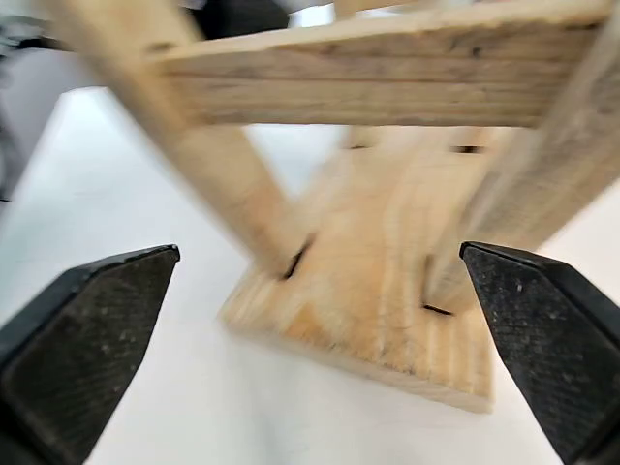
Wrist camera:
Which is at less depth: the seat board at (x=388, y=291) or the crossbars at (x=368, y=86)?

crossbars

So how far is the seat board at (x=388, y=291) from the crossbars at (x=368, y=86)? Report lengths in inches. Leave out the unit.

4.2

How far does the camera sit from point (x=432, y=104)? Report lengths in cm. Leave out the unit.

7.0

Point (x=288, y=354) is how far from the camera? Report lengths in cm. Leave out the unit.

16.2

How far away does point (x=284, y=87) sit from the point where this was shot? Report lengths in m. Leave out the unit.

0.079

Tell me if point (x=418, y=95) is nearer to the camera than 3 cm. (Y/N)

N.

